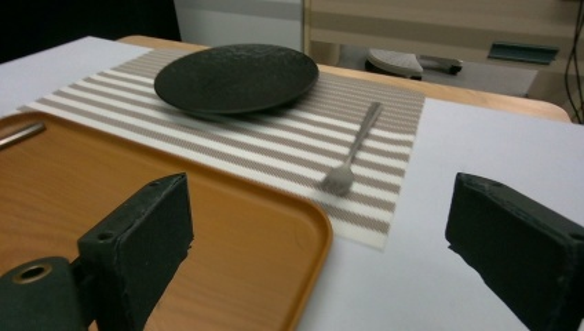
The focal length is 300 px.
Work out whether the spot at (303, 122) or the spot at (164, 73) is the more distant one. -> When the spot at (303, 122) and the spot at (164, 73) are compared by camera distance, the farther is the spot at (164, 73).
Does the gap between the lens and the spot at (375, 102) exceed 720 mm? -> no
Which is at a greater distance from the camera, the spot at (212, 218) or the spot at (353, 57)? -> Looking at the spot at (212, 218) and the spot at (353, 57), the one further back is the spot at (353, 57).
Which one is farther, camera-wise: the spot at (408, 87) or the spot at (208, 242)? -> Of the pair the spot at (408, 87) and the spot at (208, 242), the one farther out is the spot at (408, 87).
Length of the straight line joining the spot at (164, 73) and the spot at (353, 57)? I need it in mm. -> As the crow flies, the spot at (164, 73) to the spot at (353, 57) is 1873 mm.
